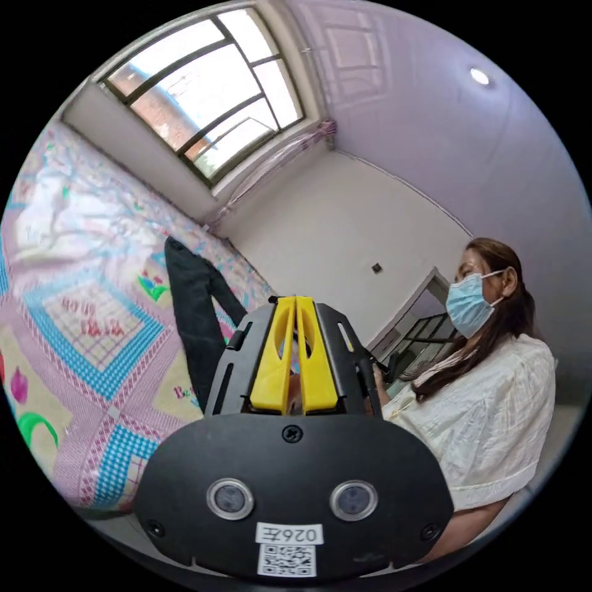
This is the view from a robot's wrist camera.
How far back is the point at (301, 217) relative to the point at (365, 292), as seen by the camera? roughly 0.25 metres
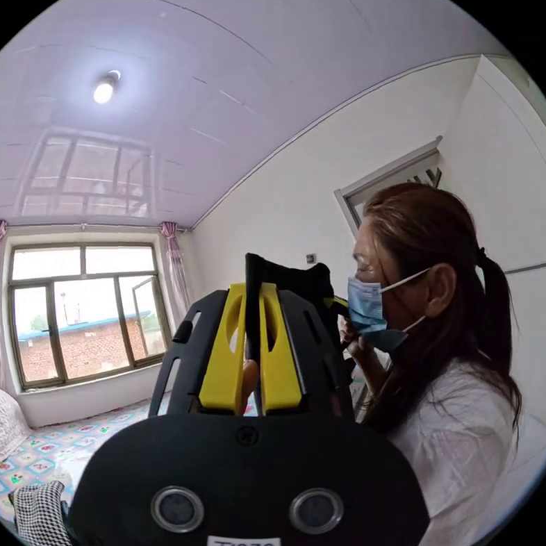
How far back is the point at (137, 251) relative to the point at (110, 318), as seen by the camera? roughly 0.49 metres
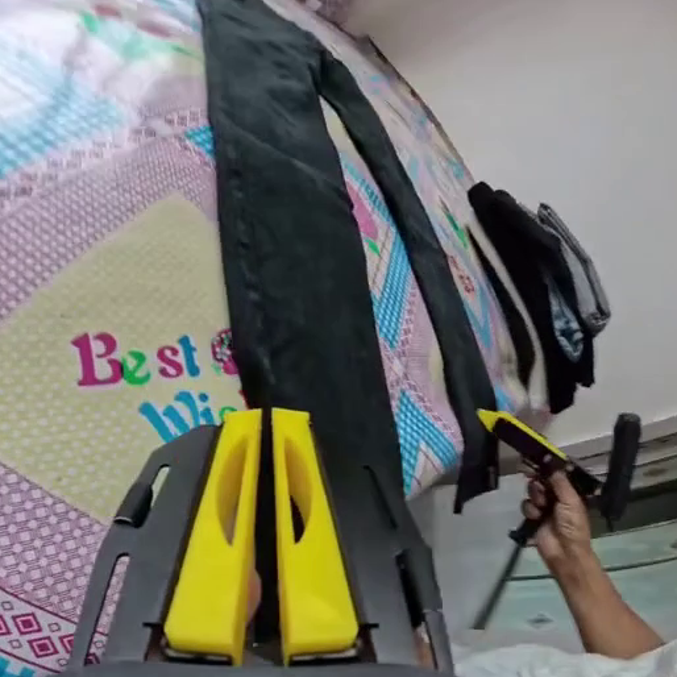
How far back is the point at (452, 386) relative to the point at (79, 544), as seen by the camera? roughly 0.29 metres
